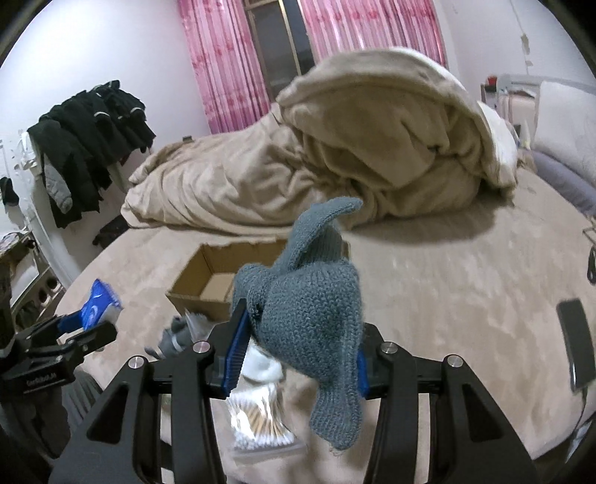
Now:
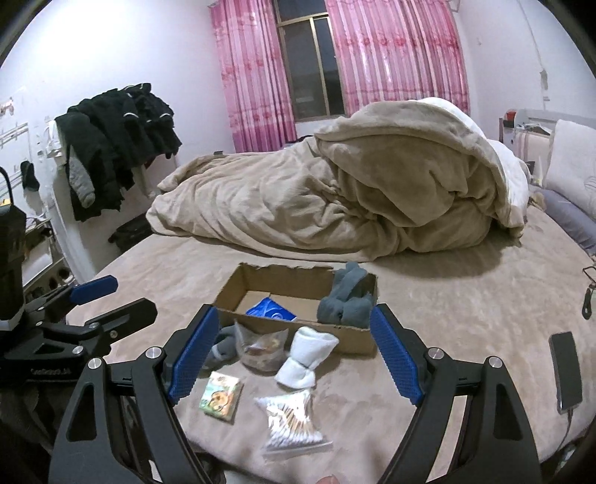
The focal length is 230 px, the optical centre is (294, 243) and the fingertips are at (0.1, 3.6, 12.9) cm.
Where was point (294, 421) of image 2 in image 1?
[259, 420]
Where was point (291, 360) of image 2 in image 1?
[252, 349]
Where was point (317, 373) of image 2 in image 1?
[284, 363]
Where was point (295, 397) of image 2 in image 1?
[260, 392]
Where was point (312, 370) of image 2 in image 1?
[277, 359]
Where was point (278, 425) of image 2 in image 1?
[241, 426]
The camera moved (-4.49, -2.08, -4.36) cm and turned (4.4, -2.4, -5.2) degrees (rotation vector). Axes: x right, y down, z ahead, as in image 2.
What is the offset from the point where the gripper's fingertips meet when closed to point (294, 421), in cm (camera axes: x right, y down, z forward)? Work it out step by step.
Match in image 1: (259, 420)
Lens distortion: too large to triangulate
Estimated depth: about 21.0 cm
Right of the camera: about 0.0 cm
Down from the camera: about 20.8 cm
From the fingertips = (right, down, depth) - fingertips = (0.0, 20.8, 21.0) - (0.1, 3.6, 12.9) = (-0.1, 17.2, 8.1) cm
Is that point where the fingertips would close? no
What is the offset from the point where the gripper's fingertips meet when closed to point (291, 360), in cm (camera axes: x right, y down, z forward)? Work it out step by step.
Match in image 1: (252, 349)
Lens distortion: too large to triangulate
Estimated depth: about 27.2 cm
Right of the camera: about -0.4 cm
Down from the camera: about 15.3 cm
From the fingertips = (right, down, depth) - fingertips = (-0.4, 15.3, 27.2) - (0.1, 3.6, 12.9) = (-0.5, 11.7, 14.3) cm
Is that point where the fingertips would close? no
